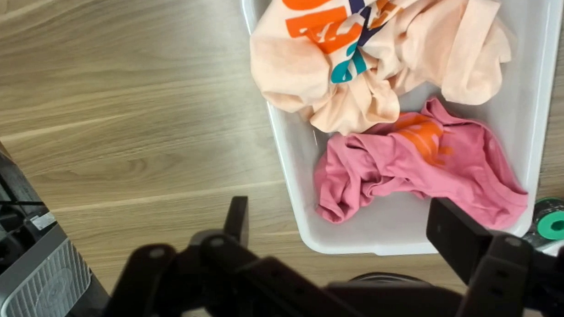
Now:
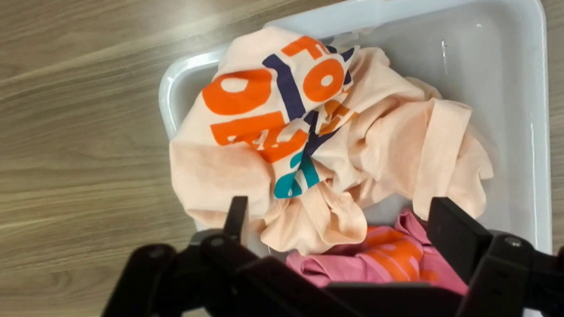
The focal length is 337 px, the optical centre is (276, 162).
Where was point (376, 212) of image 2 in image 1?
[406, 100]
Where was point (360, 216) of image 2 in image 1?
[395, 101]
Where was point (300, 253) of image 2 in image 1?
[342, 134]
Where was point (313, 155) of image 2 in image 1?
[364, 46]
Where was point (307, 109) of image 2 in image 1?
[365, 4]
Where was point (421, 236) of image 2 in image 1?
[443, 117]
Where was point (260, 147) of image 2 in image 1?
[321, 39]
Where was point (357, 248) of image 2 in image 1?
[389, 130]
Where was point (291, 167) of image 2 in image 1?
[347, 55]
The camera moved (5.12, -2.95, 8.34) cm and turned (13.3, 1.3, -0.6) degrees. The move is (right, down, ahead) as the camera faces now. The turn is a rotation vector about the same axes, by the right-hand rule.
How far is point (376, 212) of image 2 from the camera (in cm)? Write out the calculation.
Match in image 1: (406, 100)
Lens distortion: small
With the camera's turn undone = (406, 100) rotated by (-13.3, -1.3, 0.6) degrees = (396, 180)
Shift in y = 180 - 212 = -32 px
Pixels from centre = 180 - 162 = 18 px
Depth = (focal length * move down - pixels from centre * move ahead) / shift = (337 * (-2.95) - 18 * 8.34) / (-32) = (-994.15 - 150.12) / (-32) = -1144.27 / (-32) = 35.8 cm
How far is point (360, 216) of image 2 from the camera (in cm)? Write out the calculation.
Match in image 1: (395, 101)
Lens distortion: small
With the camera's turn undone = (395, 101) rotated by (-13.3, -1.3, 0.6) degrees = (385, 181)
Shift in y = 181 - 216 = -35 px
Pixels from centre = 181 - 162 = 19 px
Depth = (focal length * move down - pixels from centre * move ahead) / shift = (337 * (-2.95) - 19 * 8.34) / (-35) = (-994.15 - 158.46) / (-35) = -1152.61 / (-35) = 32.9 cm
